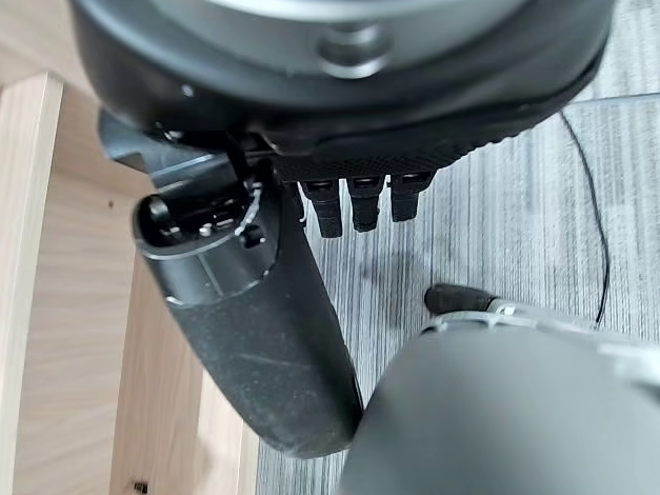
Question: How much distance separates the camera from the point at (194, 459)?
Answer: 22.0 in

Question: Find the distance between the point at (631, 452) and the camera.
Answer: 3.3 in

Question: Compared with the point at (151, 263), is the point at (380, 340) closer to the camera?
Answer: nope

